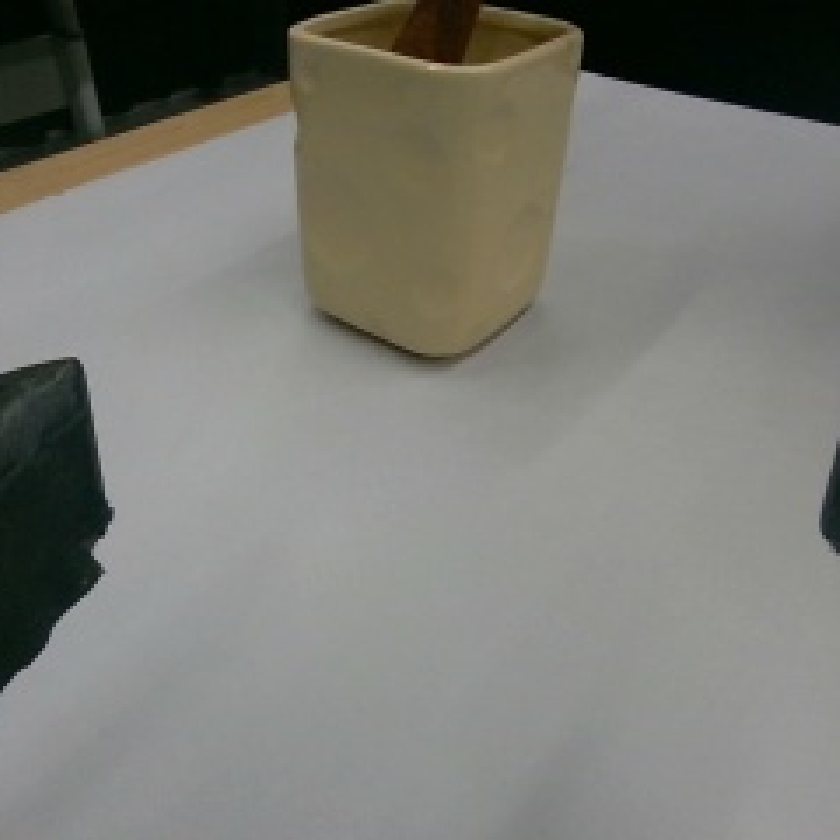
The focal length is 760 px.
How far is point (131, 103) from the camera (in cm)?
169.1
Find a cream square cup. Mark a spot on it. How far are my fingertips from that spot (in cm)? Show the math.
Where the fingertips would meet: pixel (477, 433), depth: about 11.2 cm
Cream square cup: pixel (432, 141), depth: about 23.7 cm
Ahead = object depth - fingertip depth = 23.7 - 11.2 = 12.5 cm
Right of the fingertips: about -0.3 cm
Down from the fingertips: about -8.9 cm
Distance = sqrt(ahead^2 + right^2 + down^2) = sqrt(12.5^2 + (-0.3)^2 + (-8.9)^2) = 15.3 cm
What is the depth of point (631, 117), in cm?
51.9
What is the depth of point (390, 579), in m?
0.218
